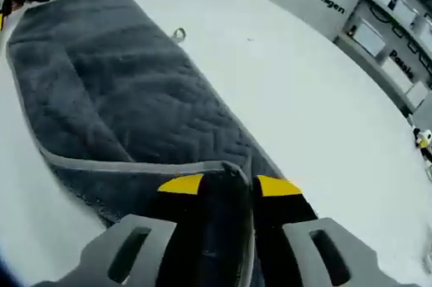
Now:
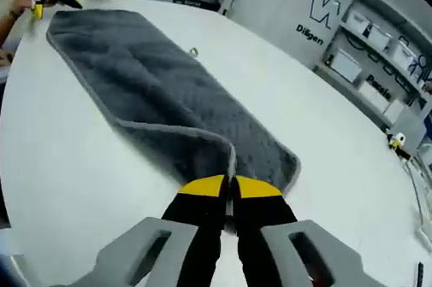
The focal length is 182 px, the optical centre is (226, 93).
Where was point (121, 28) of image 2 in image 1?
[89, 15]
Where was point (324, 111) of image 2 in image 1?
[355, 108]
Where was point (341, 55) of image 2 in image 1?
[364, 27]
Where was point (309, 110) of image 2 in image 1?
[338, 111]
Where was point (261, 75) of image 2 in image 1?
[276, 60]
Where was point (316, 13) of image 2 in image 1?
out of view
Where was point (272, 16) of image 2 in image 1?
out of view
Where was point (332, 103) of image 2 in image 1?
[362, 92]
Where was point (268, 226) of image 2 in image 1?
on the gripper
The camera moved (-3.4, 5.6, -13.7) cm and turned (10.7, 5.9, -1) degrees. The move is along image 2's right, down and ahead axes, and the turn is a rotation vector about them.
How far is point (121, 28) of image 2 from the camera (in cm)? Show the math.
In image 1: (89, 15)
Lens distortion: too large to triangulate
Depth by eye ~ 40.5 cm
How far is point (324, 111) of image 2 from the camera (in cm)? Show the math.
In image 1: (355, 108)
Lens distortion: too large to triangulate
Depth by eye ~ 53.3 cm
